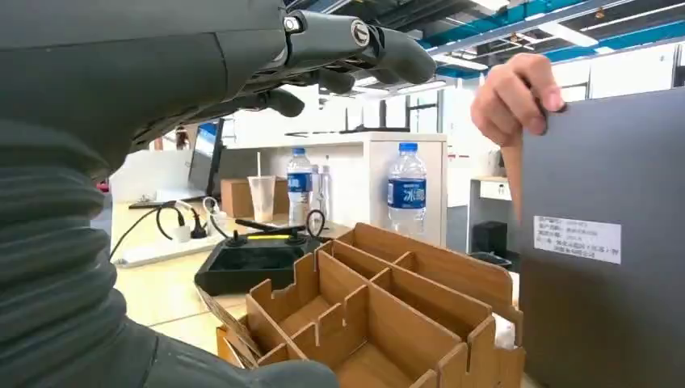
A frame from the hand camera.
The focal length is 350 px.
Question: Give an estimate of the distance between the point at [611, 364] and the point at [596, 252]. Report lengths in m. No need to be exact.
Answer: 0.09 m.

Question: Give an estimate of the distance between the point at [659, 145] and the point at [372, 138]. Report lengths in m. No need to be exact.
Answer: 0.44 m.

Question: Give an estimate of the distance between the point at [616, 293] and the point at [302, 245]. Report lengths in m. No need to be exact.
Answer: 0.45 m.

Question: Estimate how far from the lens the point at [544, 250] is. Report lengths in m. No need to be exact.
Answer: 0.26 m.

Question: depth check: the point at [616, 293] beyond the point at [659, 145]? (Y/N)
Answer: Y.

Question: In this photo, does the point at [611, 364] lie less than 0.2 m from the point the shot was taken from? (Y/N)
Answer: N.

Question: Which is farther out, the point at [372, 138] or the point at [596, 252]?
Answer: The point at [372, 138].

